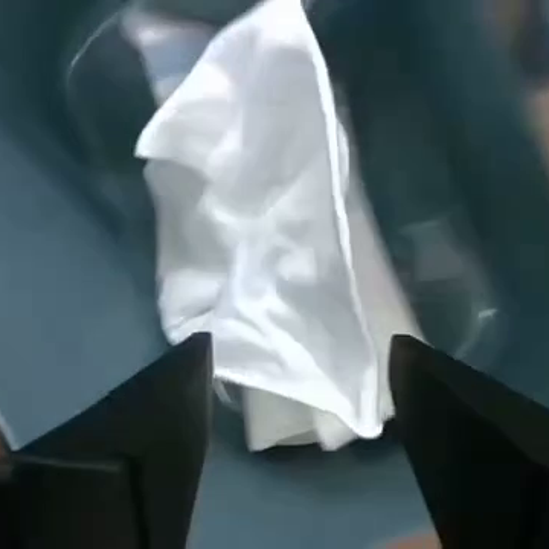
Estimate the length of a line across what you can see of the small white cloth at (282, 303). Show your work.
True span ≈ 16.7 cm
Edges: (196, 62), (334, 448)
Apparent span = √((334 − 196)² + (448 − 62)²) = 410 px
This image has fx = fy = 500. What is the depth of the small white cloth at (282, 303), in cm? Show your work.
Distance = focal length × true span / apparent span = 500 × 16.7 / 410 = 20.4 cm
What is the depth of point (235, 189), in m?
0.200
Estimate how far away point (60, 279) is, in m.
0.194
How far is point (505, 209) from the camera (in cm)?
20.4
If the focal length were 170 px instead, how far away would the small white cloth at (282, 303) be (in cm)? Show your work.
Distance = focal length × true span / apparent span = 170 × 16.7 / 410 = 6.9 cm
